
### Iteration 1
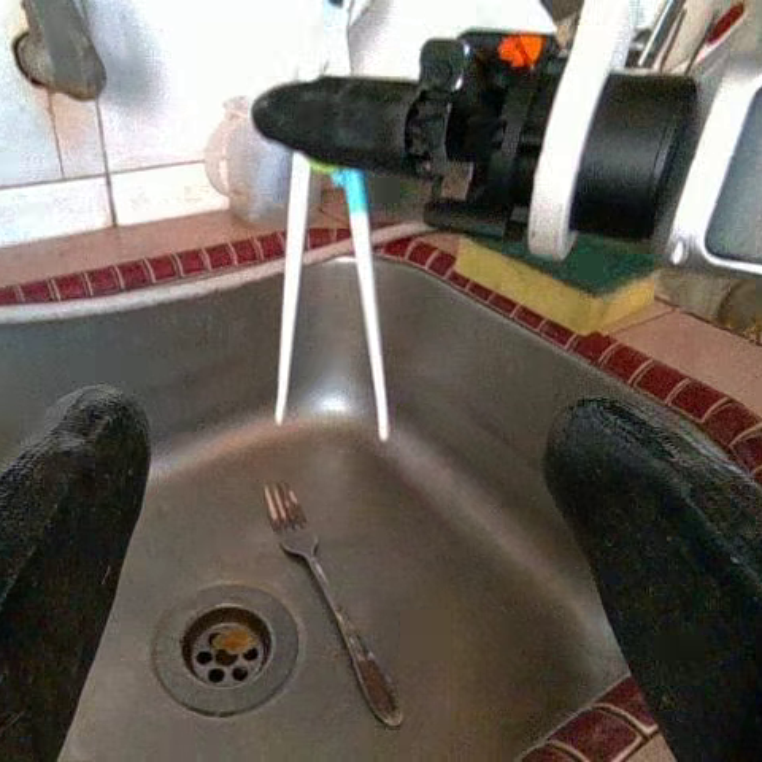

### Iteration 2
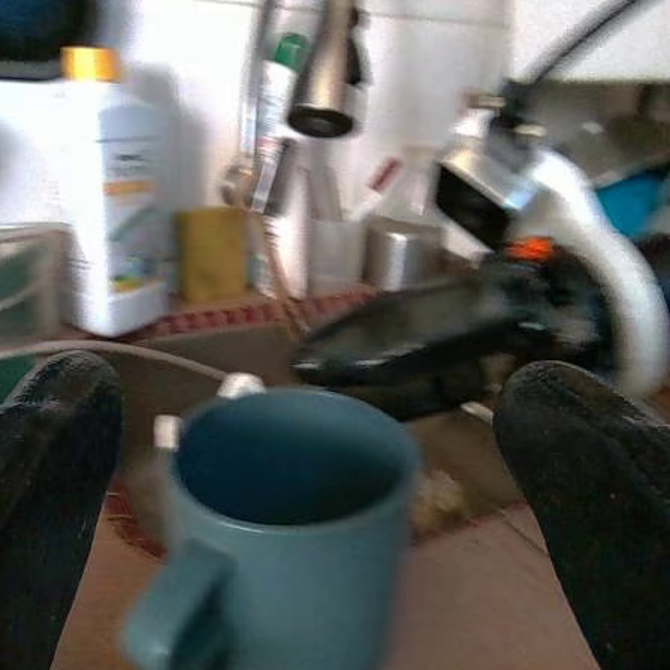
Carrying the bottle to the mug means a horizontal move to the right in the frame.
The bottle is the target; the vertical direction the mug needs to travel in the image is up.
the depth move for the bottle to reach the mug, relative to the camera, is closer
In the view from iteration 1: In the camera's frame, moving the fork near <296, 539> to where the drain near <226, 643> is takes 4 cm to the left, 5 cm down and 6 cm back.
